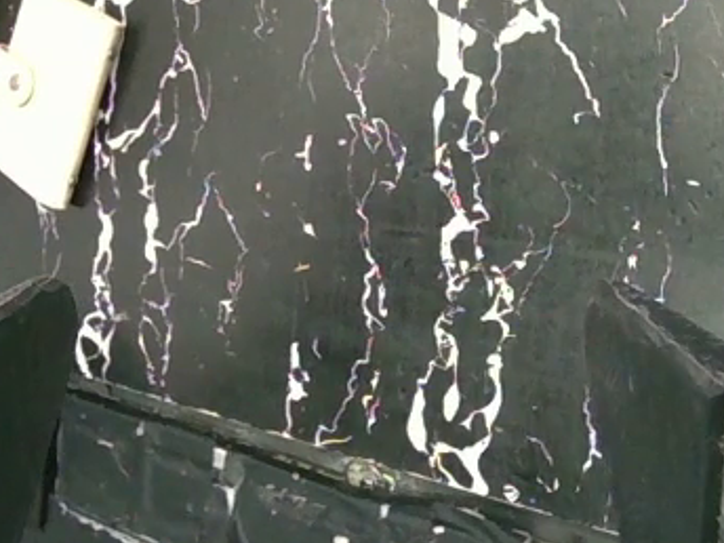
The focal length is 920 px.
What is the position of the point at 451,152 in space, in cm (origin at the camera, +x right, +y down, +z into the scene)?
(3.7, -4.9, 37.3)

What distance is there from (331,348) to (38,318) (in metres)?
0.281

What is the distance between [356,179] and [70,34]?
18.8cm

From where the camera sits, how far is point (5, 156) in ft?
1.669

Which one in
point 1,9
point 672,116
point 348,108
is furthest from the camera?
point 1,9

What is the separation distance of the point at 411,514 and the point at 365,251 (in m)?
0.114

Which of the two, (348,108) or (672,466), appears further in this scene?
(348,108)

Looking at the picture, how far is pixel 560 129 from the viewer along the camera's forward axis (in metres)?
0.348

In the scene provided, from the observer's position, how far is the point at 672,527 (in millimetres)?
109

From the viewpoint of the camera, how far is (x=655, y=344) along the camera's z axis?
11.2 cm

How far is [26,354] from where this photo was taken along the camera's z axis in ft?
0.425

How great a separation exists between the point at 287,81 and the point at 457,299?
0.421 feet

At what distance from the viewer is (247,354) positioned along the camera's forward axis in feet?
1.436

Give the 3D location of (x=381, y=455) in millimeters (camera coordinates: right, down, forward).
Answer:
(9, 79, 403)

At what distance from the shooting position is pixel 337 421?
413 mm

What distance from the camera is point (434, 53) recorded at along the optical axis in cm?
37.3

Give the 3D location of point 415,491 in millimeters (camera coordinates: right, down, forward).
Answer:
(23, 93, 398)

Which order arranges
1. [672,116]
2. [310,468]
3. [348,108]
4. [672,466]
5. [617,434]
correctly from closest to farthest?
[672,466] < [617,434] < [672,116] < [348,108] < [310,468]

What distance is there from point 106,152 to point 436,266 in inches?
7.90

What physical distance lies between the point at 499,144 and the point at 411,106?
4.4 centimetres

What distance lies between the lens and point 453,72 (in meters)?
0.370

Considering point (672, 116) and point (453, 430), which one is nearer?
point (672, 116)

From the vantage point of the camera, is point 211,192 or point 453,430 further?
point 211,192
